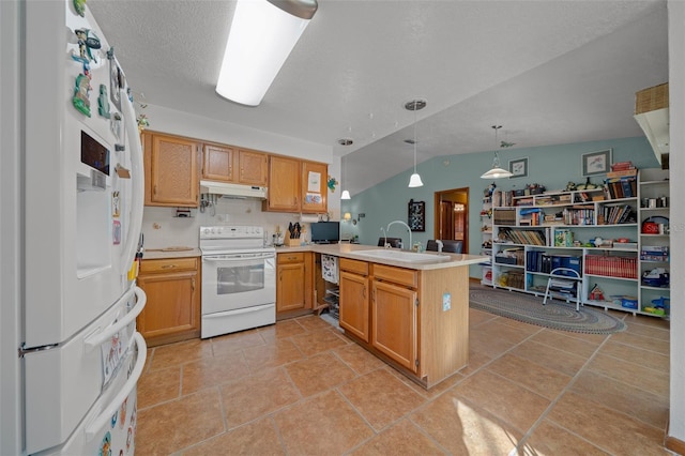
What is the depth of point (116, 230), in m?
0.928
